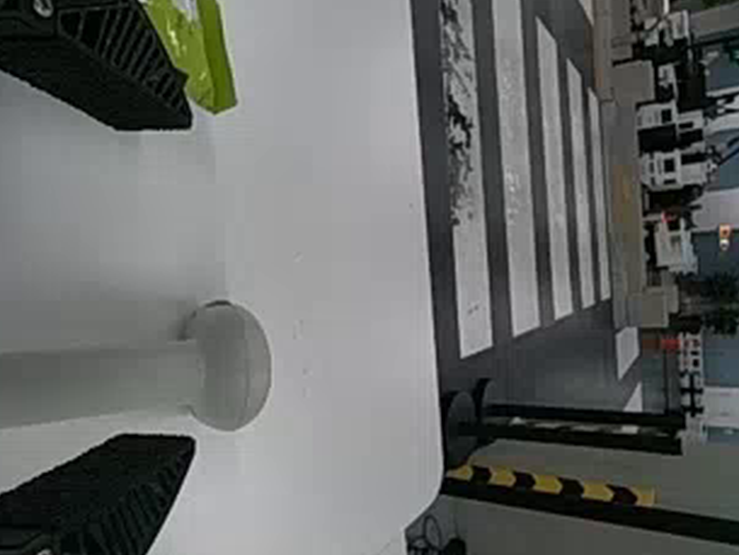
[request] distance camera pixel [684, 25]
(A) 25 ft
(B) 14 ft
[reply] (A)
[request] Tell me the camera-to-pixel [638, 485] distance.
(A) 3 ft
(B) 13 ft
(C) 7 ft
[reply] (C)
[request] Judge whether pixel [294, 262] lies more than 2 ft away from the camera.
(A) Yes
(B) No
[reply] (B)
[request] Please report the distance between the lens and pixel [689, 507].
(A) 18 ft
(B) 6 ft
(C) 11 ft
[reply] (B)
